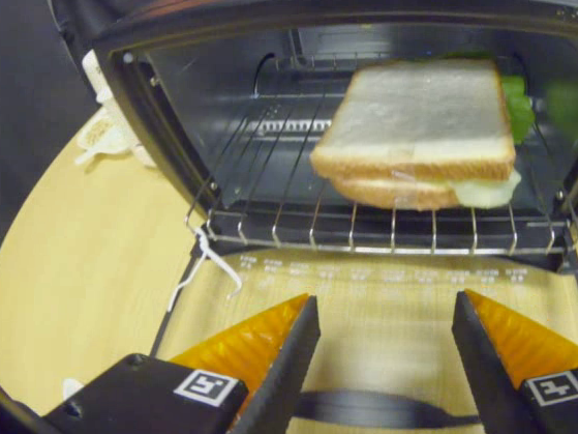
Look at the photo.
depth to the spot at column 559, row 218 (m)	0.156
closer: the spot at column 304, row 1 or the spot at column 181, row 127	spot at column 304, row 1
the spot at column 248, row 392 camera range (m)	0.086
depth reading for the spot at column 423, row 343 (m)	0.187
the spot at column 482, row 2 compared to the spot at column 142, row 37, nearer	spot at column 482, row 2
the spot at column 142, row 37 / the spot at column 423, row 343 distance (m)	0.246
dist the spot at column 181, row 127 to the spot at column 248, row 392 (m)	0.171
